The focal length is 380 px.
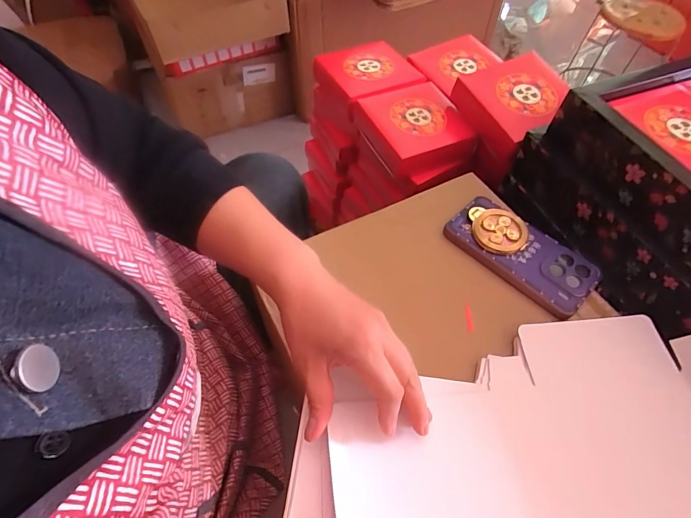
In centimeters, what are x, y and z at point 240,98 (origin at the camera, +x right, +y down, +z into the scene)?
(-29.6, -45.2, 106.8)

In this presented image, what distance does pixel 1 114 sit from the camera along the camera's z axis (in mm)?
153

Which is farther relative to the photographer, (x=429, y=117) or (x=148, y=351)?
(x=429, y=117)

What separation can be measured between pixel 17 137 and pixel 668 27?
5.636ft

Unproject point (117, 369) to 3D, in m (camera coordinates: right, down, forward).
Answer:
(-0.090, 0.044, 0.150)

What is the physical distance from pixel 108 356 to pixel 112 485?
0.052m

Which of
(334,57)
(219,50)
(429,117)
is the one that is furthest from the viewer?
(219,50)

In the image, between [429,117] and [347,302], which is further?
[429,117]

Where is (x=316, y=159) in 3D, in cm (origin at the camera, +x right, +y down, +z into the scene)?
(-5.5, -19.2, 73.4)

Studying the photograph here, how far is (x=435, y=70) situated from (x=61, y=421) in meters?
0.645

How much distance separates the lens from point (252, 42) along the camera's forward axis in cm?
94.6

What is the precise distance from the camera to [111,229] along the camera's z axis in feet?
0.616

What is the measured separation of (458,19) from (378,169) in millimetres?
817

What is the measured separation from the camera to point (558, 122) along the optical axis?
1.433 feet

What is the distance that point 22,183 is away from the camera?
0.154 metres

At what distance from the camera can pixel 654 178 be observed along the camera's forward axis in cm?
35.3

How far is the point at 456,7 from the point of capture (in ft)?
3.421

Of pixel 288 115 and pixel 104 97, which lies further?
pixel 288 115

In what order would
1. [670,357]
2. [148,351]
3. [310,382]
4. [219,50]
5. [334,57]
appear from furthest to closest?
[219,50] > [334,57] > [670,357] > [310,382] > [148,351]

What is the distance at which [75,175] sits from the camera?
18.2cm

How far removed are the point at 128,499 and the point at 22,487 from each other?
38 mm

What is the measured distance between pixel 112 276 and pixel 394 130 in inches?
17.12

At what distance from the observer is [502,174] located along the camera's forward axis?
51.6cm
